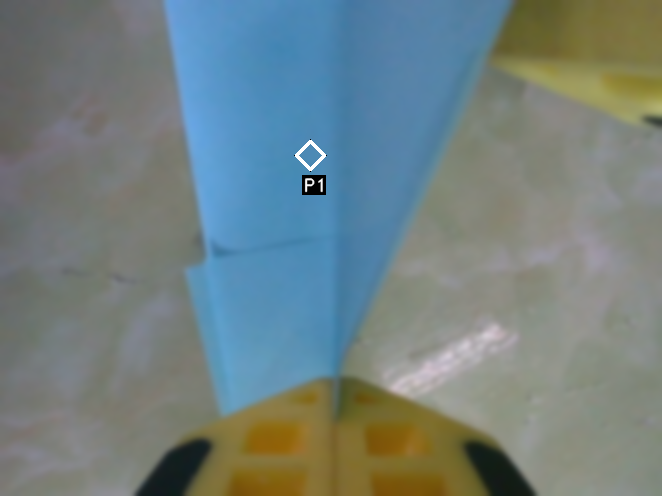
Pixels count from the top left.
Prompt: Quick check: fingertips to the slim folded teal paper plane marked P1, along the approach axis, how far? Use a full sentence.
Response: The along-axis distance from the fingertips to the slim folded teal paper plane marked P1 works out to 37 mm.

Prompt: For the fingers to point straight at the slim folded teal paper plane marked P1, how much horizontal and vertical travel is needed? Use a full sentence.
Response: To line the gripper up with the slim folded teal paper plane marked P1, it should move 7 mm left and 41 mm up.

